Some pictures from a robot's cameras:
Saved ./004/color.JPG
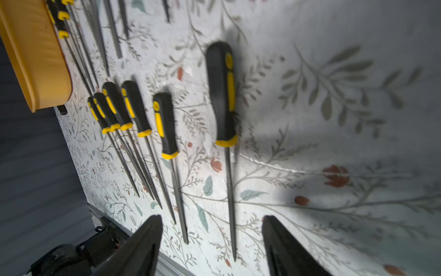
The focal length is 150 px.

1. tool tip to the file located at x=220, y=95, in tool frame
0.003 m right, 0.066 m up and 0.034 m forward to get there.
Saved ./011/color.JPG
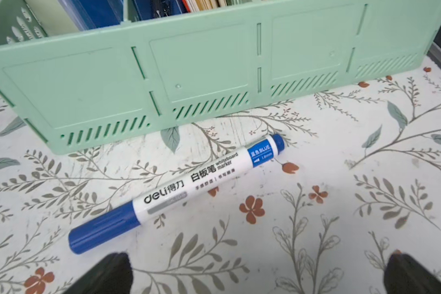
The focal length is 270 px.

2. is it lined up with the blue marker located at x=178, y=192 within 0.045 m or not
no
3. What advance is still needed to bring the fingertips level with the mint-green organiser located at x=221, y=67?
That'd be 0.132 m.
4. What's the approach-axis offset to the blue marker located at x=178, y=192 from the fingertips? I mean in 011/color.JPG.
Looks like 0.076 m.
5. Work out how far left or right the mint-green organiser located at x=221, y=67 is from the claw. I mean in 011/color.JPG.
Just about 0.031 m left.
